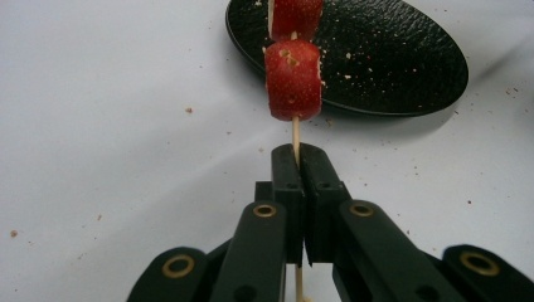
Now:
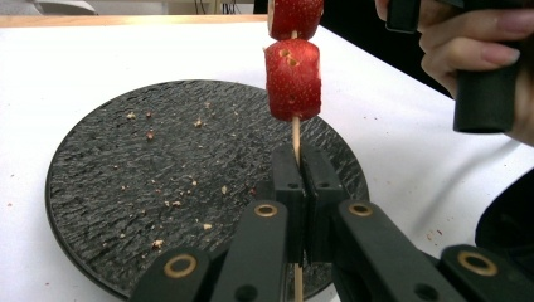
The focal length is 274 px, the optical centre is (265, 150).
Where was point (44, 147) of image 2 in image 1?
[197, 32]
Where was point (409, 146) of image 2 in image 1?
[480, 32]
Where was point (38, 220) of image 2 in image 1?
[225, 76]
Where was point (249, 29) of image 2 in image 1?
out of view
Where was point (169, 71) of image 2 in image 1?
out of view
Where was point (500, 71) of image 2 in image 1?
out of view
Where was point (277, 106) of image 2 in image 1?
on the gripper
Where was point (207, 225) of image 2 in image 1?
[347, 76]
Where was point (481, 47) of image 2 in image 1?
out of view
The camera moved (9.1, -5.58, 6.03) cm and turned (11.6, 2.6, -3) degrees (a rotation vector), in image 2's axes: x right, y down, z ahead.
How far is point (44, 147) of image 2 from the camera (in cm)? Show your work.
Same point in image 1: (197, 32)
Lens distortion: small
Without the rotation = (197, 32) rotated by (-11.6, -2.6, 3) degrees = (193, 89)
Disparity in x = 193 - 44 = 149 px
Pixels from centre = 193 - 265 = -72 px
Depth = (focal length × move right - pixels from centre × move ahead) / disparity = (274 × 9.1 - (-72) × 6.03) / 149 = (2493.4 - (-434.16)) / 149 = 2927.56 / 149 = 19.6 cm
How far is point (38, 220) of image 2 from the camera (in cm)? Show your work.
Same point in image 1: (225, 76)
Lens distortion: small
Without the rotation = (225, 76) rotated by (-11.6, -2.6, 3) degrees = (216, 131)
Disparity in x = 216 - 38 = 178 px
Pixels from centre = 216 - 265 = -49 px
Depth = (focal length × move right - pixels from centre × move ahead) / disparity = (274 × 9.1 - (-49) × 6.03) / 178 = (2493.4 - (-295.47)) / 178 = 2788.87 / 178 = 15.7 cm
